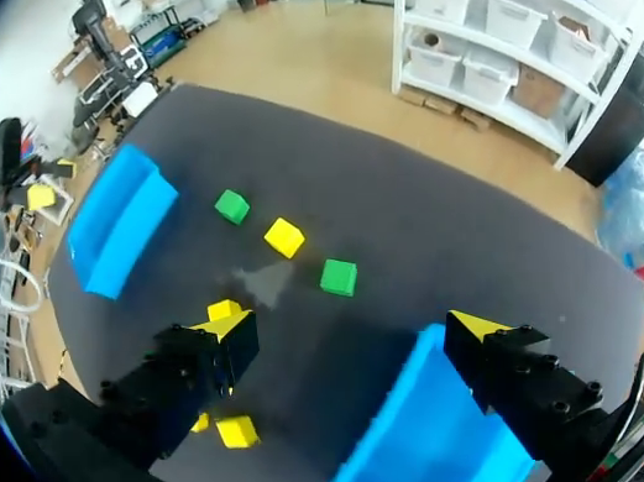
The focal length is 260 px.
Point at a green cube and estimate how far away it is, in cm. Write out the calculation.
Location: (340, 274)
Edge pixels: (335, 293), (342, 261)
Span in the image = √((342 − 335)² + (293 − 261)²) = 33 px
Real span ≈ 3.2 cm
Depth = focal length × real span ÷ span in the image = 260 × 3.2 ÷ 33 = 25.2 cm
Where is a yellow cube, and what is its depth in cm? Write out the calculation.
Location: (284, 237)
Edge pixels: (270, 227), (298, 248)
Span in the image = √((298 − 270)² + (248 − 227)²) = 35 px
Real span ≈ 3.9 cm
Depth = focal length × real span ÷ span in the image = 260 × 3.9 ÷ 35 = 29.0 cm
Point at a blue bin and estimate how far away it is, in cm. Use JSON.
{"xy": [428, 439], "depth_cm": 19.5}
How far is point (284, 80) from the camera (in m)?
1.654
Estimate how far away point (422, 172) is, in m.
0.338
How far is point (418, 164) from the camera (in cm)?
34.4
